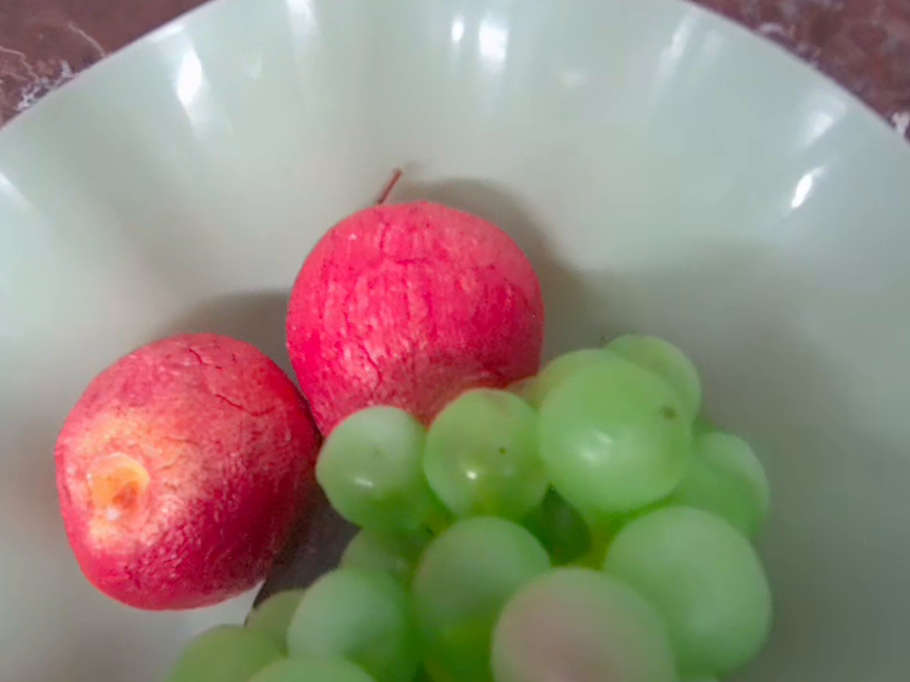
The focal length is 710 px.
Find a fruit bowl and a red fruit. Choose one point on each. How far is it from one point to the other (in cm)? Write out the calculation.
Fruit bowl: at (725, 214), depth ≈ 13.6 cm
Red fruit: at (184, 446), depth ≈ 13.9 cm
Difference across the image ≈ 11.2 cm
Depth difference = 13.9 - 13.6 = 0.3 cm
Distance = √(difference across the image² + depth difference²) = √(11.2² + 0.3²) = 11.2 cm
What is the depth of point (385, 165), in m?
0.164
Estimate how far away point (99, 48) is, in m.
0.242
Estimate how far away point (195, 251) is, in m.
0.174
